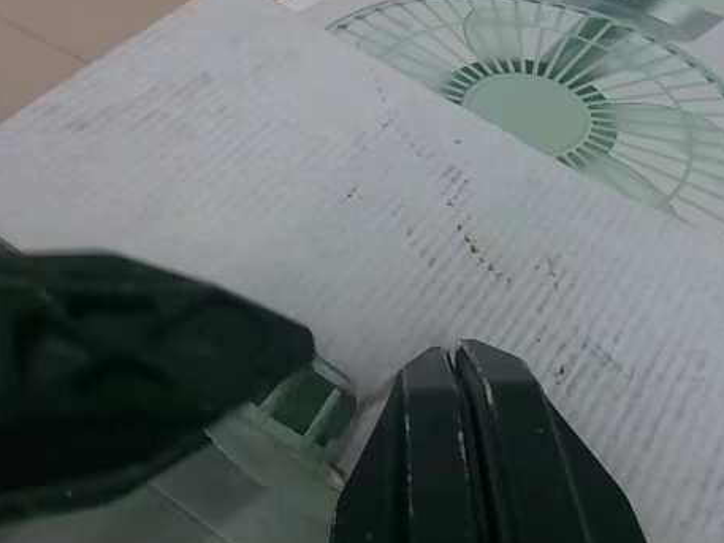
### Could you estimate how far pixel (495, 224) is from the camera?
Approx. 12.1 cm.

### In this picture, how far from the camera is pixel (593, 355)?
Approx. 10.2 cm.

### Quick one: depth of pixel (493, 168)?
Approx. 13.2 cm.

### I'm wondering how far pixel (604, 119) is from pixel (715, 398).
Approx. 7.5 cm.

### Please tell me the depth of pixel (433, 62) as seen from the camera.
Approx. 15.8 cm.

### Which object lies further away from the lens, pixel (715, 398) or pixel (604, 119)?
Pixel (604, 119).

